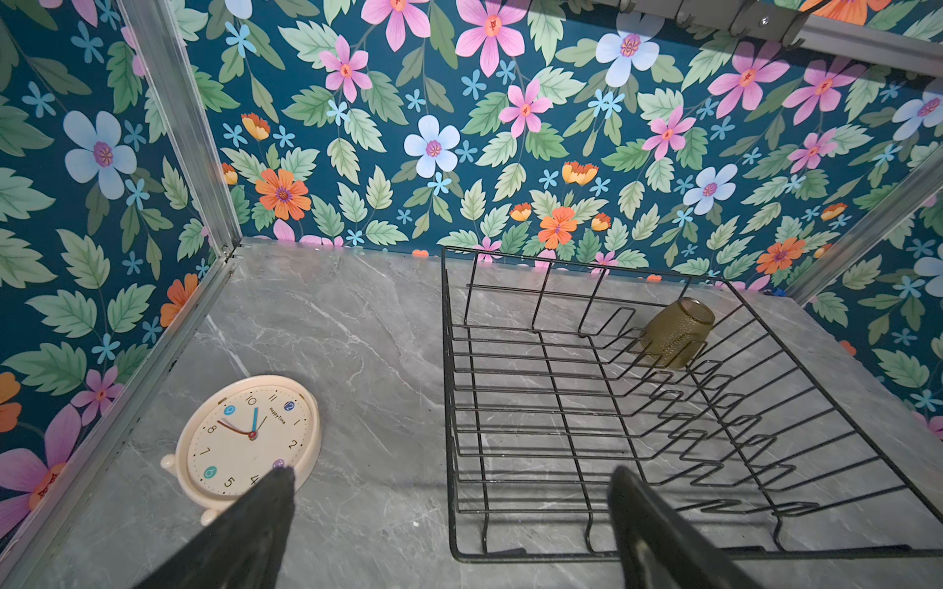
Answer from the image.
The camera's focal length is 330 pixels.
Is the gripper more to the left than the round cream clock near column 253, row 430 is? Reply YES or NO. NO
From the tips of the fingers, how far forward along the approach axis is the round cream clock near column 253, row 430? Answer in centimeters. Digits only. 18.4
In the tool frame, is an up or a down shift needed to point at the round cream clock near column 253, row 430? down
